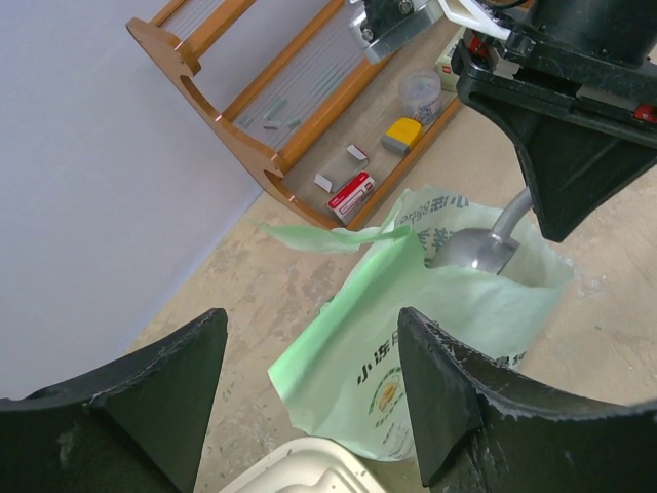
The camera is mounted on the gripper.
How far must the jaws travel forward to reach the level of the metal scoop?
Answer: approx. 8.6cm
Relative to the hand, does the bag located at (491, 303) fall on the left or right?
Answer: right
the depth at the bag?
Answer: approx. 24.1cm
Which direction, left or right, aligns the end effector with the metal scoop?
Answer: right
